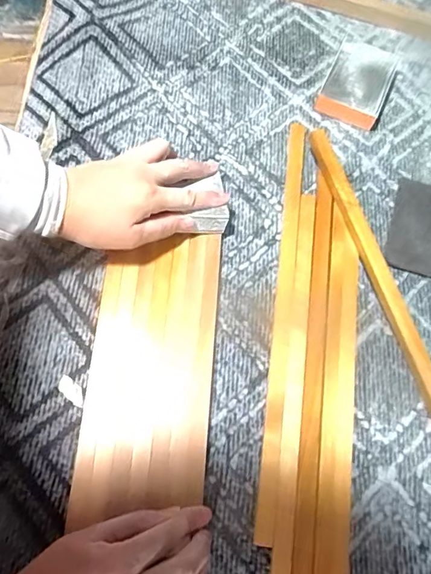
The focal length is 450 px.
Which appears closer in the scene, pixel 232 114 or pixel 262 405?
pixel 262 405

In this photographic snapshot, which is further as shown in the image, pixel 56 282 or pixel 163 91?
pixel 163 91

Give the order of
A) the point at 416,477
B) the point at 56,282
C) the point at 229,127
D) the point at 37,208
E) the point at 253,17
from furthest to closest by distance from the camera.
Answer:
the point at 253,17, the point at 229,127, the point at 56,282, the point at 416,477, the point at 37,208

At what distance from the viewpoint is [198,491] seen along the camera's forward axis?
37.2 centimetres

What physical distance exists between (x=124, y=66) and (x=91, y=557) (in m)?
0.494

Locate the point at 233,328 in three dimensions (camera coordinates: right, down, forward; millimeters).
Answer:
(17, 40, 428)

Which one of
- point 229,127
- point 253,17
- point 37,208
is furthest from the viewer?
point 253,17

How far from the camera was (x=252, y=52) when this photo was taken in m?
0.554

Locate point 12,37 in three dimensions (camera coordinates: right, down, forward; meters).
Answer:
(-0.714, -0.882, 1.579)

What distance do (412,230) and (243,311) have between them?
0.649ft

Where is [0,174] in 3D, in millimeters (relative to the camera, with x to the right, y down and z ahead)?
(-154, -81, 322)

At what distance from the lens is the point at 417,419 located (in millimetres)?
400

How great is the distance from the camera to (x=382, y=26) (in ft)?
1.882

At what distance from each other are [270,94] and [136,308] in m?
0.302

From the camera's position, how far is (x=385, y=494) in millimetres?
377

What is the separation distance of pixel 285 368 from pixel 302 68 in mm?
373

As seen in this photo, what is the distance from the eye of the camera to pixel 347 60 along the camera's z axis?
1.705 feet

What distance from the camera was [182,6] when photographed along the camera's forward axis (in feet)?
1.880

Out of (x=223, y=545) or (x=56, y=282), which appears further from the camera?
(x=56, y=282)

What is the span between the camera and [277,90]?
53.3 centimetres

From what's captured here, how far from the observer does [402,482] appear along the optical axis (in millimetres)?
381

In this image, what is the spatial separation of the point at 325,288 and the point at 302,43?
13.08 inches

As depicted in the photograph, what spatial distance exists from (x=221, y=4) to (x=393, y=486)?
1.934ft
